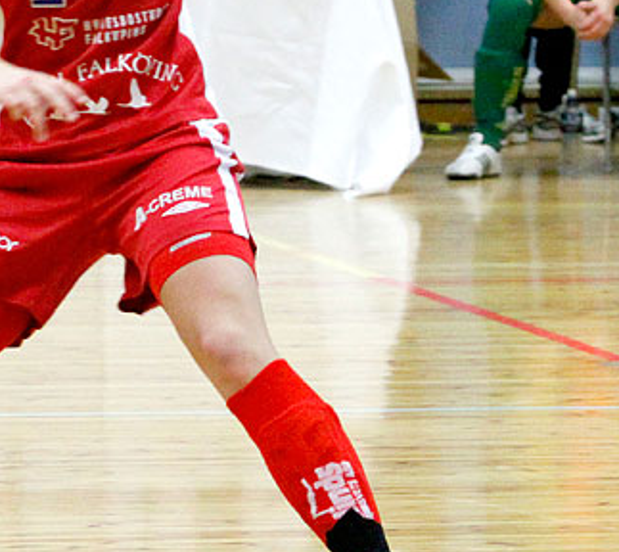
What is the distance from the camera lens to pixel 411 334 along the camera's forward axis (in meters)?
10.5

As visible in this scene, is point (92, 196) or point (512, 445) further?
point (512, 445)

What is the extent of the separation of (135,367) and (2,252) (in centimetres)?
435

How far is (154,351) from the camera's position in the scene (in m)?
10.3

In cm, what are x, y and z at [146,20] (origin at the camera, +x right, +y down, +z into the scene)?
(-23, -36, 580)

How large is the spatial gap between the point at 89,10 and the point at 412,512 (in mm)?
1688

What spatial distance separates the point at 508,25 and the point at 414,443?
8682mm

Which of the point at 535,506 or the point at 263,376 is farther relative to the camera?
the point at 535,506

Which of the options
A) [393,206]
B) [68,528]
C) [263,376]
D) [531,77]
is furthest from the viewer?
[531,77]

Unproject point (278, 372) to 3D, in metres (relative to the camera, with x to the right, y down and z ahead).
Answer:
(-0.04, 0.13, 5.38)

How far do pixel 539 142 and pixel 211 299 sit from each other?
1422 centimetres

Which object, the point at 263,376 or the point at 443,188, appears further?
the point at 443,188

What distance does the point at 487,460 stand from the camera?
793 centimetres

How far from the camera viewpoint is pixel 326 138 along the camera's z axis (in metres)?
15.7

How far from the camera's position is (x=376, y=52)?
15443 mm

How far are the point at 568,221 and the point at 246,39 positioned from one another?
5.48 ft

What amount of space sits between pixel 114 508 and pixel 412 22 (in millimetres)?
11079

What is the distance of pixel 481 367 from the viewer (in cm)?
969

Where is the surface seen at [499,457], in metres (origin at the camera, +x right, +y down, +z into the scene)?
(0.36, 0.35, 7.98)

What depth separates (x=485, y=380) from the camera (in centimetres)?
940

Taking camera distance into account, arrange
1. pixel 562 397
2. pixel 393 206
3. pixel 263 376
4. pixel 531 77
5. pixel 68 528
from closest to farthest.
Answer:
pixel 263 376, pixel 68 528, pixel 562 397, pixel 393 206, pixel 531 77

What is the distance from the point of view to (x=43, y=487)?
760cm

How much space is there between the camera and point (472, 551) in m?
6.68
